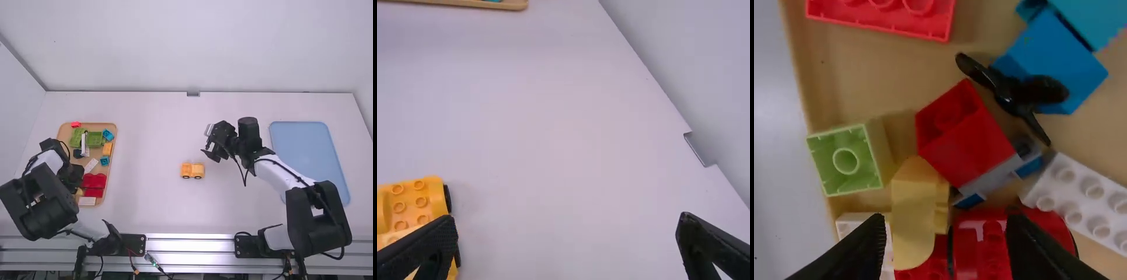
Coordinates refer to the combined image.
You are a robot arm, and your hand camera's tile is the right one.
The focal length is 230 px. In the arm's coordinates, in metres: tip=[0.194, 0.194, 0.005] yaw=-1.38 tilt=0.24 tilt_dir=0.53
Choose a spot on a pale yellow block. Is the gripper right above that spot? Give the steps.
Pale yellow block: at (914, 215)
Spot straight below the gripper: (948, 211)
Error right in the picture: about -0.016 m
Error up in the picture: about -0.002 m
Picture right, in the arm's axes = (cos(yaw), sin(yaw)) = (cos(-1.38), sin(-1.38)) = (0.190, -0.982)
Picture up, in the arm's axes = (-sin(yaw), cos(yaw)) = (0.982, 0.190)
Move = error right * picture right + error up * picture up = -0.016 * (0.190, -0.982) + (-0.002) * (0.982, 0.190) = (-0.005, 0.015) m
New position = tip + move = (0.194, 0.194) + (-0.005, 0.015) = (0.189, 0.209) m
Distance to move = sqrt((-0.005)^2 + 0.015^2) = 0.016 m
Lined up (within 0.02 m)? 0.016 < 0.02, so yes
